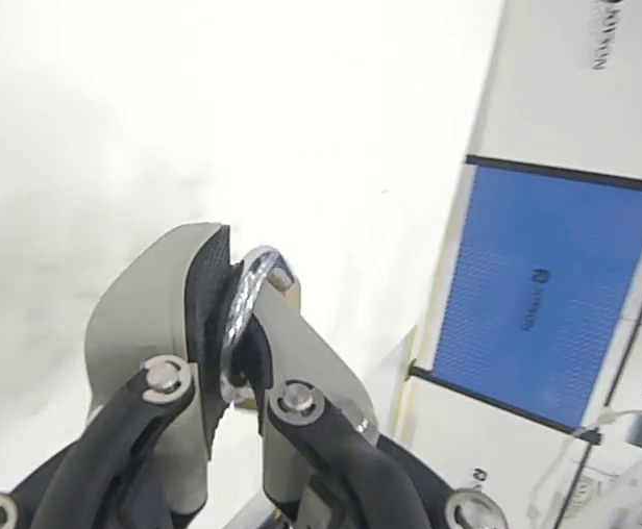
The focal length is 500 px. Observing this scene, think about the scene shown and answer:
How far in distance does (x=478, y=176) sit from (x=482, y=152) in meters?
0.139

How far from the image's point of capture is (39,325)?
14.5cm

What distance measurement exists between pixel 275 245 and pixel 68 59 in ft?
0.494

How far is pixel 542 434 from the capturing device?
3.384m

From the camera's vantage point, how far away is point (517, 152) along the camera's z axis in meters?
3.001

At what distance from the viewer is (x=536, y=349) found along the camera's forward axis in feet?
10.501

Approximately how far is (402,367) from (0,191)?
11.899 ft

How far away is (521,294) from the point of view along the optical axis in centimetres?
315.5

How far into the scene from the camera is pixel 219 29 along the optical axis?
18.2 cm

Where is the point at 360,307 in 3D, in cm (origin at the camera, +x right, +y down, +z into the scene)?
(3.3, 3.7, 43.8)

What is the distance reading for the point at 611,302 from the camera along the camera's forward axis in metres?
2.925

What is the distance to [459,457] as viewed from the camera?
3.806 m

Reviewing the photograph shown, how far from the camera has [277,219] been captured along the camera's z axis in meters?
0.259

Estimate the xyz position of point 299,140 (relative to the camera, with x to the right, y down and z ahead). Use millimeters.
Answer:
(-11, -64, 258)

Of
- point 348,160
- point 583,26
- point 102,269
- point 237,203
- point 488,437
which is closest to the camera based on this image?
point 102,269

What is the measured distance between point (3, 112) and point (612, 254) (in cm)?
320.3

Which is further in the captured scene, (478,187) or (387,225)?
(478,187)

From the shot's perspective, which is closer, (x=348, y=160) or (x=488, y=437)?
(x=348, y=160)

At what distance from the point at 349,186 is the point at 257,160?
0.376 feet

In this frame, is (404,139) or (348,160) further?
(404,139)

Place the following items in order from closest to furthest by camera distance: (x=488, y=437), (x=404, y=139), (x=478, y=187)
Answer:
(x=404, y=139) → (x=478, y=187) → (x=488, y=437)

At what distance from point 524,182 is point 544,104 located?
42.6cm

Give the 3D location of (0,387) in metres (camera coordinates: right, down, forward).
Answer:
(-0.098, 0.038, 0.139)
